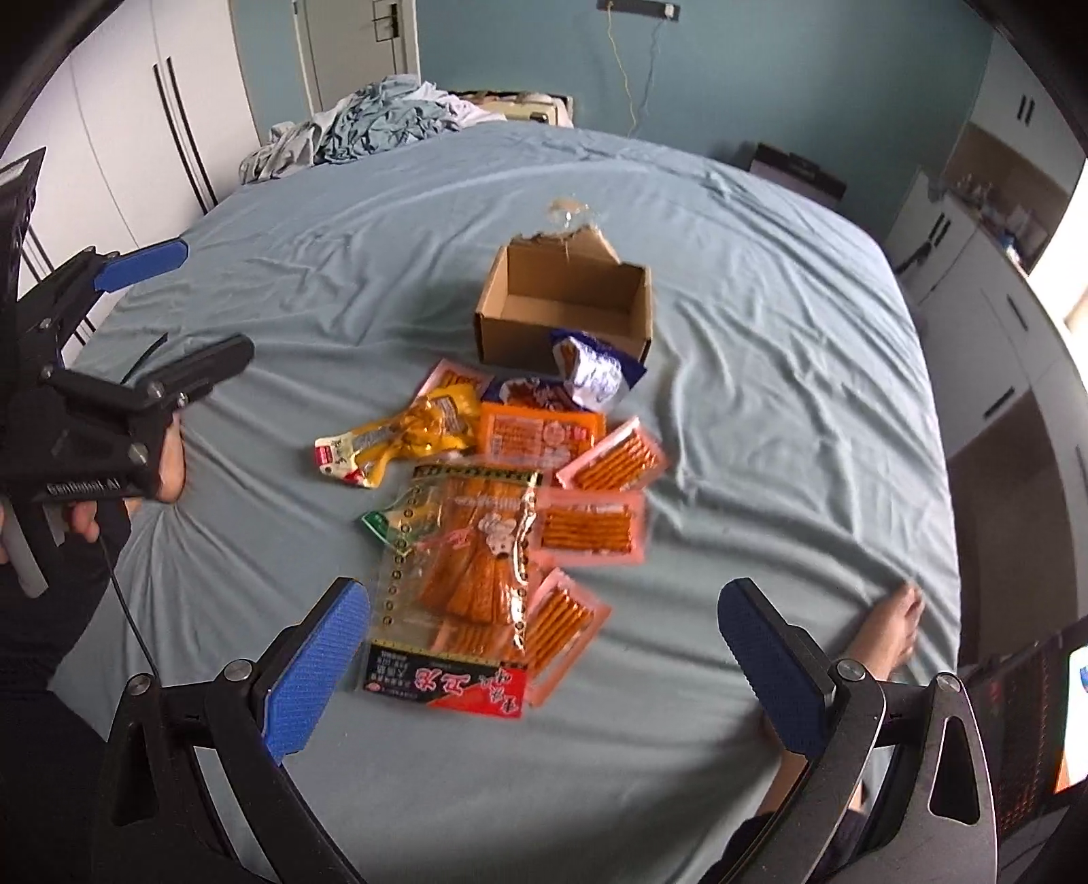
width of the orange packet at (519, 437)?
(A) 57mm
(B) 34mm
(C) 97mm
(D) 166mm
A
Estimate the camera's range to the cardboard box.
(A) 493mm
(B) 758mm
A
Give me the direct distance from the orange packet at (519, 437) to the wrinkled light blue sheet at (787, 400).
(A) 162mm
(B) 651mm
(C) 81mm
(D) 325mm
D
